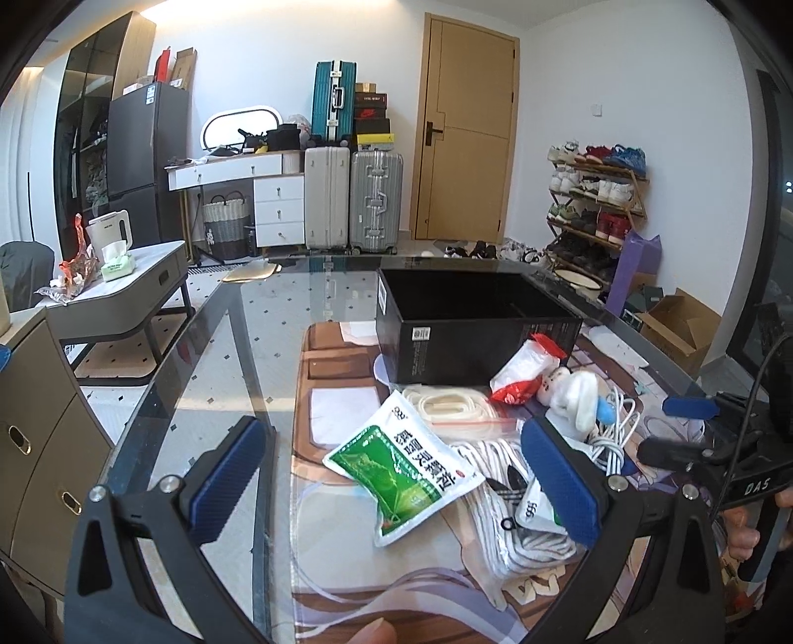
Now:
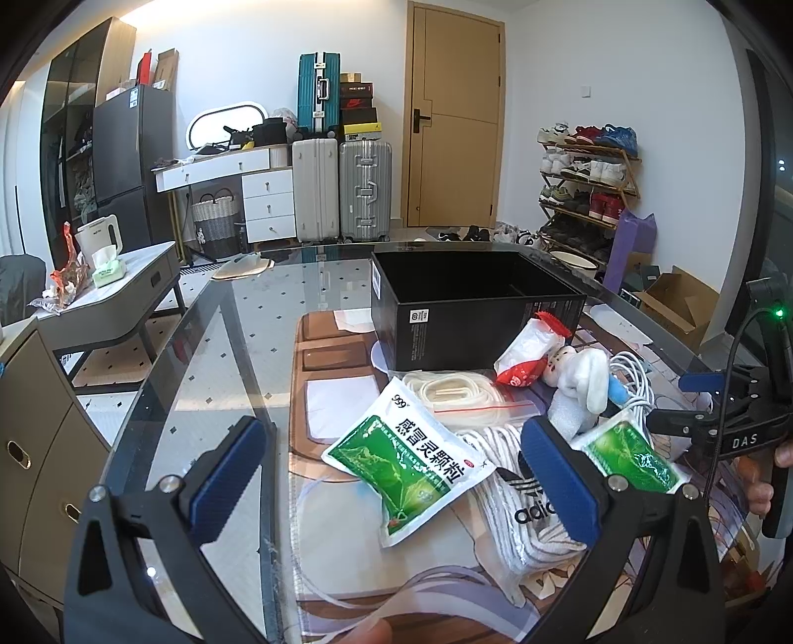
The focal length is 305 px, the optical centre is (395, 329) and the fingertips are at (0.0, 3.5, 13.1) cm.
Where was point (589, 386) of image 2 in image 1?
[578, 406]
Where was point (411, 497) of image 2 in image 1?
[404, 502]
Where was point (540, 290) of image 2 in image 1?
[540, 312]
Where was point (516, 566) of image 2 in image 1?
[500, 570]
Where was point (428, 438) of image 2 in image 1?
[424, 448]
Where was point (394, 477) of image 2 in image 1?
[390, 482]
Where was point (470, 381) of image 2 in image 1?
[466, 397]
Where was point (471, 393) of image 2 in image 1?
[466, 408]
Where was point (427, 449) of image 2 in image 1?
[422, 458]
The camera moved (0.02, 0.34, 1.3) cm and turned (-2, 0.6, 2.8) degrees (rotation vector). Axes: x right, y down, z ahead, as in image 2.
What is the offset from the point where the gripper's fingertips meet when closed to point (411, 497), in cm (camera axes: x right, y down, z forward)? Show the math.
Same point in image 1: (404, 502)
Lens distortion: too large to triangulate
Estimated depth ≈ 13.8 cm
Right of the camera ≈ 0.8 cm
Down from the camera ≈ 8.5 cm
From the fingertips = (right, down, depth) − fingertips = (0.8, 8.5, 13.8) − (0.0, 3.5, 13.1) = (0.8, 5.0, 0.7) cm
Is that point where the fingertips would close? no
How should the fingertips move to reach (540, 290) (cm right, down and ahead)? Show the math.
Same point in image 1: (540, 312)
Lens distortion: small
With the camera's turn undone = (540, 312) rotated by (2, -0.6, -2.8) degrees = (535, 294)
Parallax in x = 535 − 540 = -5 px, too small to triangulate
Estimated depth ≈ 29.5 cm
Right of the camera ≈ 15.4 cm
Down from the camera ≈ -4.2 cm
From the fingertips = (right, down, depth) − fingertips = (15.4, -4.2, 29.5) − (0.0, 3.5, 13.1) = (15.4, -7.7, 16.4) cm
Is that point where the fingertips would close? no
